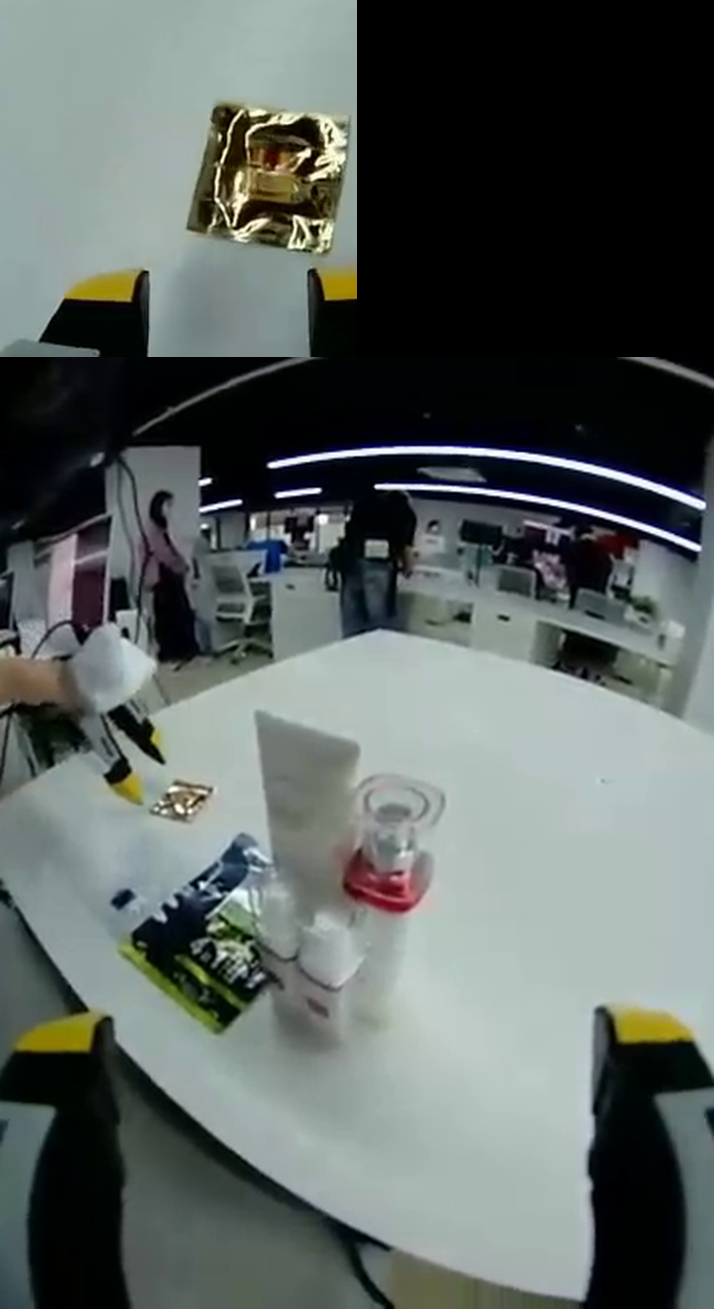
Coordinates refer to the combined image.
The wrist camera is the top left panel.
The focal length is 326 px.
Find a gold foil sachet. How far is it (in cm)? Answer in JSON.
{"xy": [271, 175], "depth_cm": 14.2}
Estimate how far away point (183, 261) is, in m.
0.14
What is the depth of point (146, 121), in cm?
16.3
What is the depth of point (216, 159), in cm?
14.9
